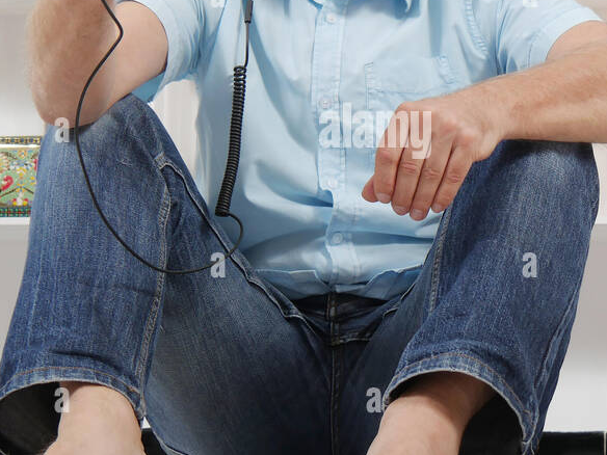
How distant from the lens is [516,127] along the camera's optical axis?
90cm

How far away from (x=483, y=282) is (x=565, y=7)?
387 mm

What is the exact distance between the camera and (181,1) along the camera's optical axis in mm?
1168

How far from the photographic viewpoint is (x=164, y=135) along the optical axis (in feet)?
3.38

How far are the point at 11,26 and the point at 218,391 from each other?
1.14m

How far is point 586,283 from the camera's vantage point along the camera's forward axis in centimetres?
188

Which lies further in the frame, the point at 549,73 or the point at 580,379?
the point at 580,379

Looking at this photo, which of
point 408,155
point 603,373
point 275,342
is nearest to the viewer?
point 408,155

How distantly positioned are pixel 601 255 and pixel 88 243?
1.13m

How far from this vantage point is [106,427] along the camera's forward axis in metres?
0.88

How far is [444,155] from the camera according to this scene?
0.87m

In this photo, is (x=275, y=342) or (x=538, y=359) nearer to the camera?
(x=538, y=359)

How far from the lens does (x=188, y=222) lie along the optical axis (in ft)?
3.38

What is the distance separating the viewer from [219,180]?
48.1 inches

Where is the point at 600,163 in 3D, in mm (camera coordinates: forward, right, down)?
(1870, 465, -100)

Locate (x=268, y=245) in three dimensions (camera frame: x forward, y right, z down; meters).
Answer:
(1.19, -0.03, 0.02)

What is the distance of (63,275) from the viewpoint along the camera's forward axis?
912mm

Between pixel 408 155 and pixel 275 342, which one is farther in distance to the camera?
pixel 275 342

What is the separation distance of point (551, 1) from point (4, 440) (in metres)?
0.65

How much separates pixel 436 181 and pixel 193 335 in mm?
291

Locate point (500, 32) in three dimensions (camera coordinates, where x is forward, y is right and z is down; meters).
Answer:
(1.20, 0.20, -0.20)

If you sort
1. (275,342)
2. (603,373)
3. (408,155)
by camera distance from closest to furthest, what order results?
1. (408,155)
2. (275,342)
3. (603,373)

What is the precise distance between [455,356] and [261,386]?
0.27 m
